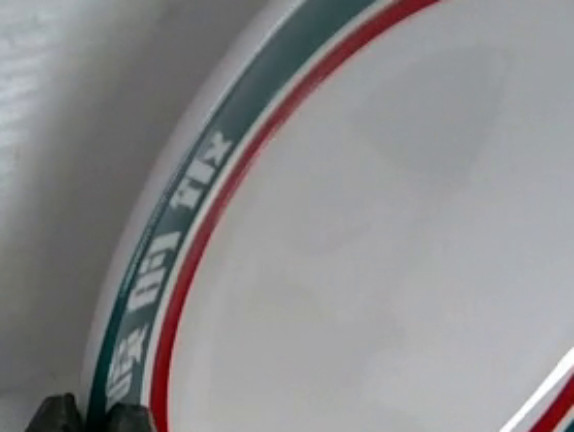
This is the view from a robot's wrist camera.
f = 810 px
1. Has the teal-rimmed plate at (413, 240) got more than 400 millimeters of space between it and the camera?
No.
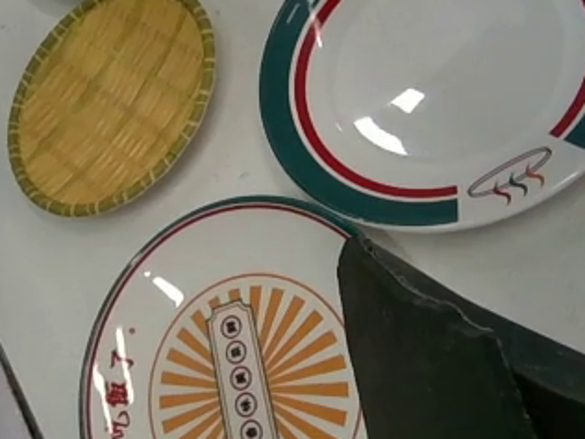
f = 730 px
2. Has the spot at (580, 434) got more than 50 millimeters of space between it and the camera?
Yes.
